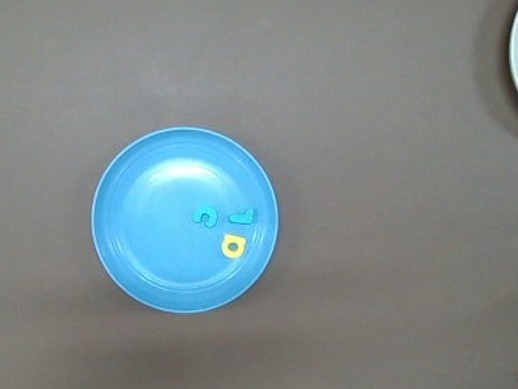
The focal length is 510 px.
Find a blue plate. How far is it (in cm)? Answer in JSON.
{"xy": [186, 203], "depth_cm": 55.7}
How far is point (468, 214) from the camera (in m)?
0.565
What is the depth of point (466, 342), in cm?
58.8
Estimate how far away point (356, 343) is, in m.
0.587
